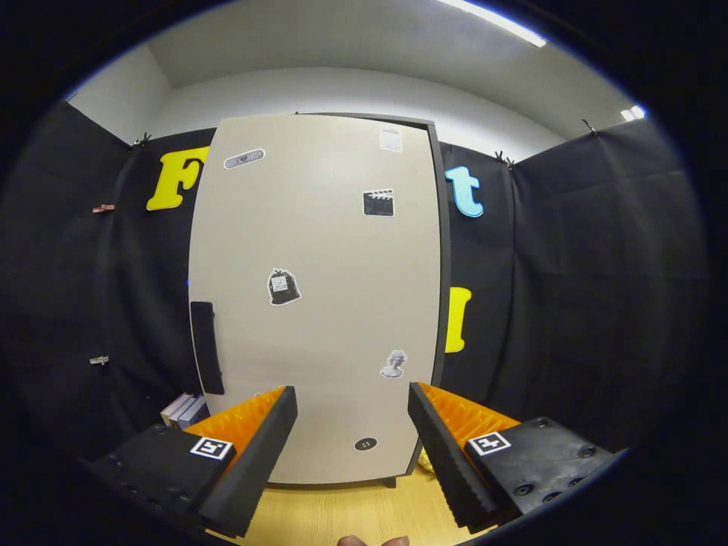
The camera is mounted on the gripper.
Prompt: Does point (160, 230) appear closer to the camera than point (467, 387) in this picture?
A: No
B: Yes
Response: B

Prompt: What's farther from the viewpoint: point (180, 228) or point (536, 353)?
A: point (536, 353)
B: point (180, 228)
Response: A

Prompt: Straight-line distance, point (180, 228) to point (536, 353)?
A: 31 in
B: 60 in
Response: B

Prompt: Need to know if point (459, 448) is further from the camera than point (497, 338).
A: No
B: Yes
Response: A

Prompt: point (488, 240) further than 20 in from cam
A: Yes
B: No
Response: A

